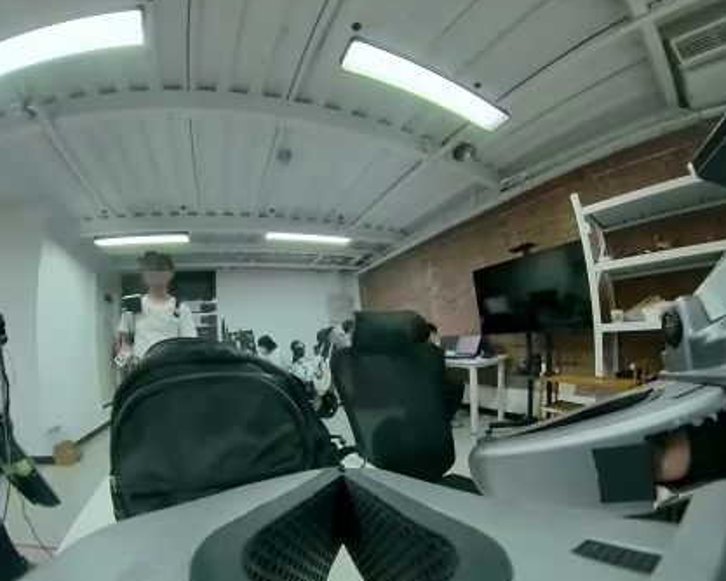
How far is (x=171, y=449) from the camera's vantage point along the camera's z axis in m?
0.197

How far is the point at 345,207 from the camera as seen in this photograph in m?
3.691

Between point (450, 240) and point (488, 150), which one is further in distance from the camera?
point (450, 240)

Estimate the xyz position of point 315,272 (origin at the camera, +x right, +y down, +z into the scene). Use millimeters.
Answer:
(-898, -366, 5083)

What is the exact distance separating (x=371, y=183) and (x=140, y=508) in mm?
3356

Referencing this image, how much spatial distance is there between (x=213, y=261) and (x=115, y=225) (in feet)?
5.657

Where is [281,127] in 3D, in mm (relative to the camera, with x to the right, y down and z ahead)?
(-661, -1417, 2087)

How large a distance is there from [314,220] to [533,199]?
9.341 ft

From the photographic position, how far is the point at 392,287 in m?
4.876

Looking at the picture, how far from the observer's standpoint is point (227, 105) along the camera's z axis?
157.0 cm

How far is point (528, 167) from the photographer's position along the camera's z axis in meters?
2.783

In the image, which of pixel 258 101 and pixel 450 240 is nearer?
pixel 258 101

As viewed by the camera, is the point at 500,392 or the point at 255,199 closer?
the point at 500,392

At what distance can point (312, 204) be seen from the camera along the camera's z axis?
3.488m

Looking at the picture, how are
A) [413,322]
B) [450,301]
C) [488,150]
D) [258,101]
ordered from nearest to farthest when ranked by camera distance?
[413,322], [258,101], [488,150], [450,301]

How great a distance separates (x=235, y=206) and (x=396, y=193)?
203.1cm

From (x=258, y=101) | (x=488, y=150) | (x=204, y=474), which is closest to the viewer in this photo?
(x=204, y=474)

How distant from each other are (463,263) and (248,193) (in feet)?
9.314

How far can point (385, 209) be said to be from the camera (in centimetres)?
382.9

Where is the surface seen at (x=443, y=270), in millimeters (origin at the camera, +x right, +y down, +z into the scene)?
(1148, -304, 3801)

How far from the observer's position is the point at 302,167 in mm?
2691

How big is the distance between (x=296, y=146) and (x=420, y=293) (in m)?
2.777

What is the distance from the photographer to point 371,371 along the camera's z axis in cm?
91.8
